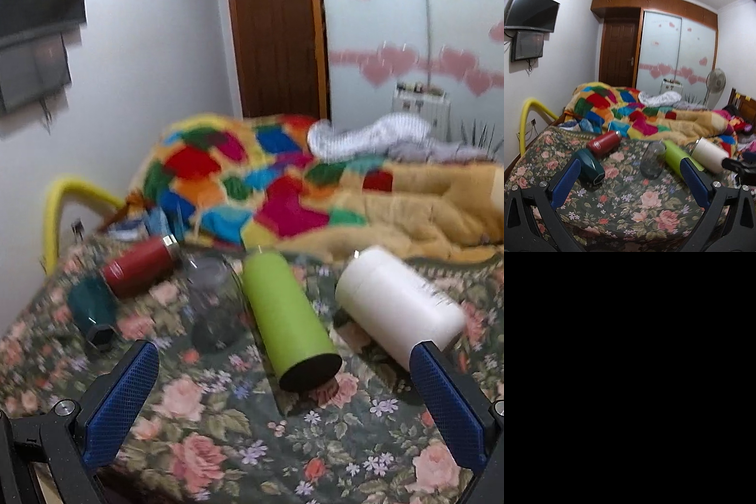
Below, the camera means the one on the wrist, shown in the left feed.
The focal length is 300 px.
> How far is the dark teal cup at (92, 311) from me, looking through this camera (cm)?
34 cm
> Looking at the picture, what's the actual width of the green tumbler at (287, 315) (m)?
0.06 m
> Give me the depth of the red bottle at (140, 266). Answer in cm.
42 cm
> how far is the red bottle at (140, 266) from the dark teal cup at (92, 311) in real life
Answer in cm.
11 cm
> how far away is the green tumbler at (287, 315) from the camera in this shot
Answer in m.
0.30 m
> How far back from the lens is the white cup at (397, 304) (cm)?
27 cm
